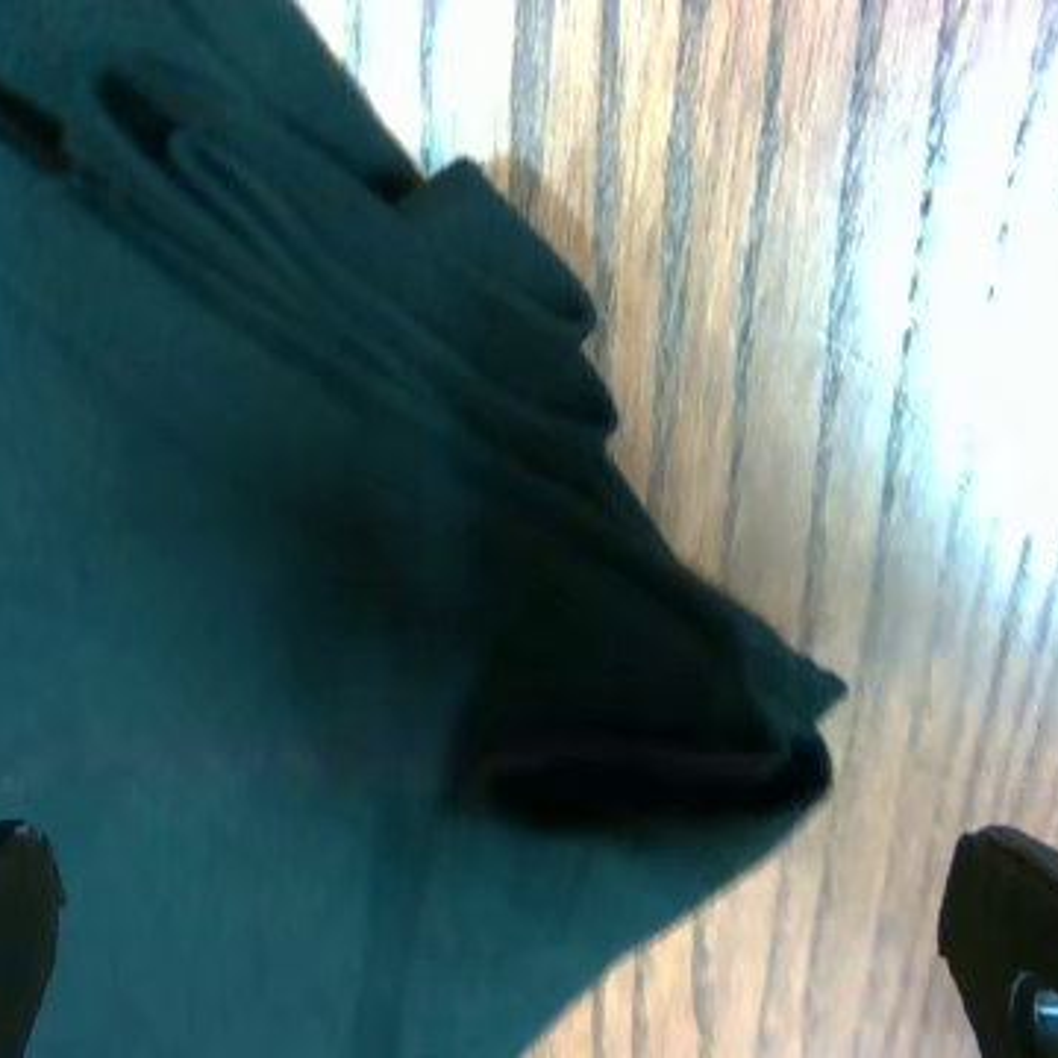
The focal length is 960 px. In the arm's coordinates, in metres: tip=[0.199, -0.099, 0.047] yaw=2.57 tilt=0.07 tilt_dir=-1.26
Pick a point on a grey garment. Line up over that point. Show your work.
Grey garment: at (113, 533)
Going straight down, the gripper lands at: (518, 642)
Gap right in the picture ~ -0.059 m
Gap up in the picture ~ 0.016 m
Picture right, in the arm's axes = (cos(yaw), sin(yaw)) = (cos(2.57), sin(2.57)) = (-0.841, 0.541)
Picture up, in the arm's axes = (-sin(yaw), cos(yaw)) = (-0.541, -0.841)
Move = gap right * picture right + gap up * picture up = -0.059 * (-0.841, 0.541) + 0.016 * (-0.541, -0.841) = (0.041, -0.045) m
Target = tip + move = (0.199, -0.099) + (0.041, -0.045) = (0.240, -0.144) m
Distance to move = sqrt(0.041**2 + (-0.045)**2) = 0.061 m
Lined up to begin with (within 0.02 m)? 0.061 >= 0.02, so no
